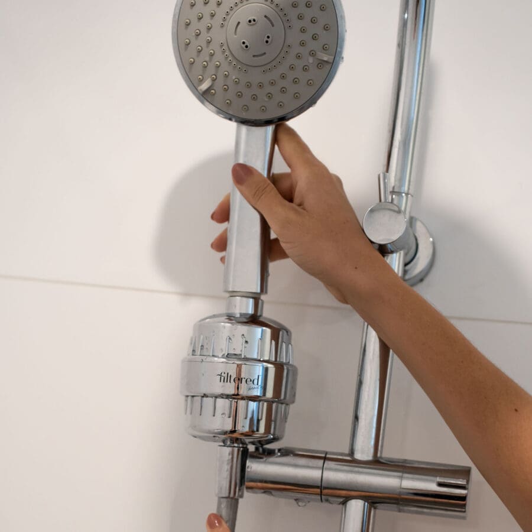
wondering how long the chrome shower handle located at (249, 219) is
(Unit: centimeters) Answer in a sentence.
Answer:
The maximum extent of the chrome shower handle located at (249, 219) is roughly 11.7 cm.
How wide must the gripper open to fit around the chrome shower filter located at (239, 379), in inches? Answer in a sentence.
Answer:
The width of the chrome shower filter located at (239, 379) is 3.1 in.
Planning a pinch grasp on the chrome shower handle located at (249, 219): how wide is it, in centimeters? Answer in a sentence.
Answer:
The breadth of the chrome shower handle located at (249, 219) is about 2.5 cm.
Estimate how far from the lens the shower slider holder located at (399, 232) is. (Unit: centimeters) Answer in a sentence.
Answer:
The distance from the camera to the shower slider holder located at (399, 232) is 72.6 cm.
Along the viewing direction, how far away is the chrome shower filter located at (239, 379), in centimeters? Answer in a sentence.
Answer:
Along the camera's viewing axis, the chrome shower filter located at (239, 379) is 71.9 cm out.
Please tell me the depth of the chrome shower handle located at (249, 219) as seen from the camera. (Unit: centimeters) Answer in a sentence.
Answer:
Measured from the camera, the chrome shower handle located at (249, 219) is 75.8 cm away.
